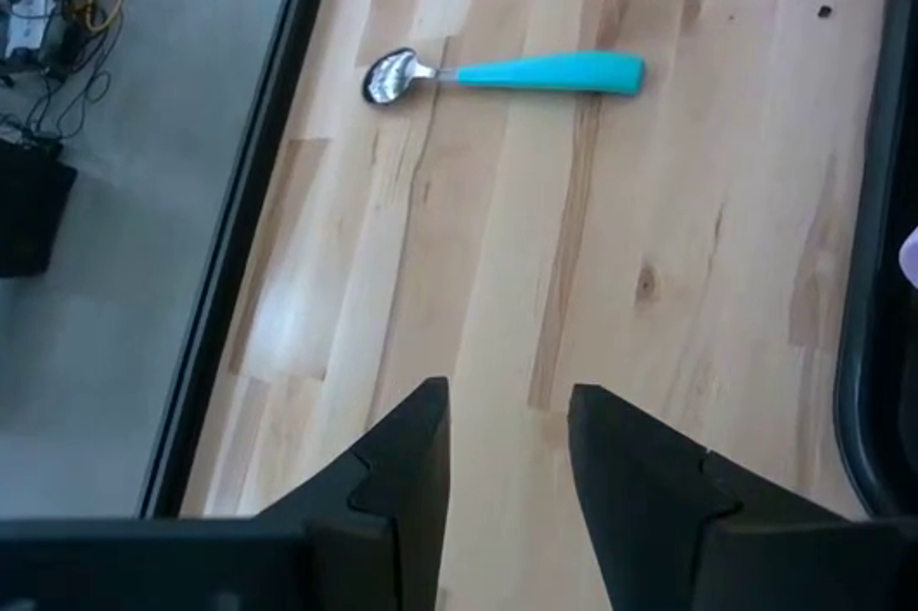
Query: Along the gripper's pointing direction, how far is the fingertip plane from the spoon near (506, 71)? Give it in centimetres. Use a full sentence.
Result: Projected onto the approach axis, the distance from the fingertips to the spoon near (506, 71) comes to 25.0cm.
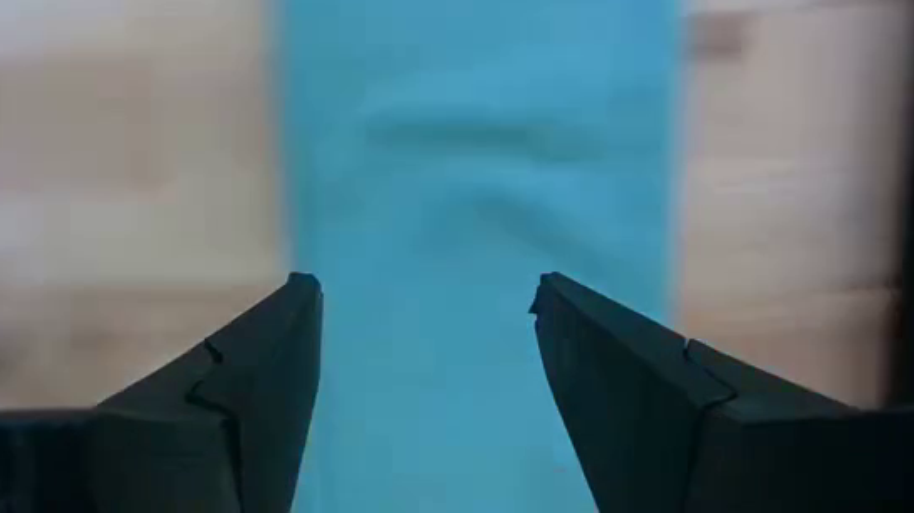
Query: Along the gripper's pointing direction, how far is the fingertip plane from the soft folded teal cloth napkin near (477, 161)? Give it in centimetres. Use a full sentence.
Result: Projected onto the approach axis, the distance from the fingertips to the soft folded teal cloth napkin near (477, 161) comes to 6.3cm.
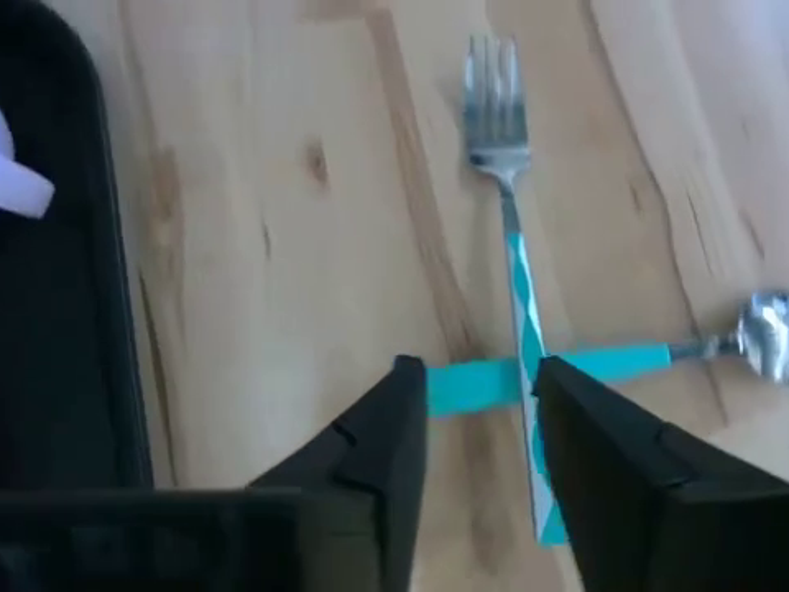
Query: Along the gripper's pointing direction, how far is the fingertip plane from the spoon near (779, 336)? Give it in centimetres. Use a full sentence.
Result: Projected onto the approach axis, the distance from the fingertips to the spoon near (779, 336) comes to 11.1cm.
